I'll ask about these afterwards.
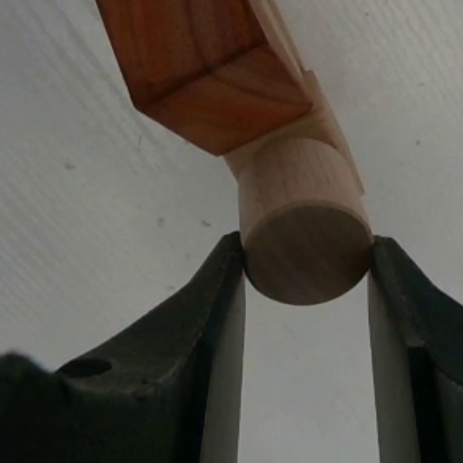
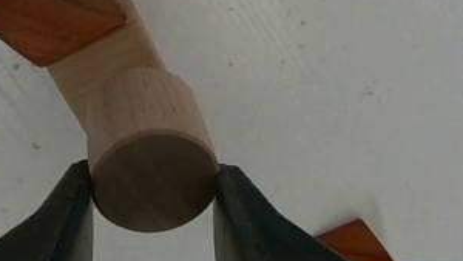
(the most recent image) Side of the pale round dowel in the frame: left.
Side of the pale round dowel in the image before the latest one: right.
